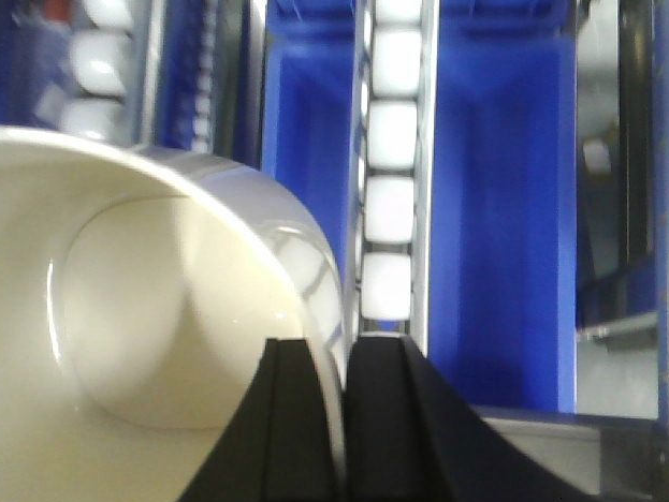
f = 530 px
Would the surface at [23, 293] be more than 10 cm from the camera in this shot? Write 1 for yes and 0 for no. 1
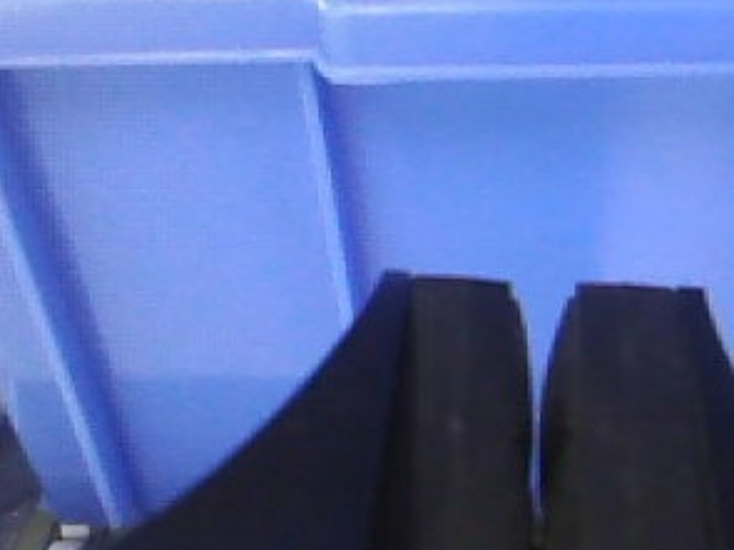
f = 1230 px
Would the surface at [190, 113] be more than 40 cm from the camera in this shot? Write 1 for yes and 0 for no. 0
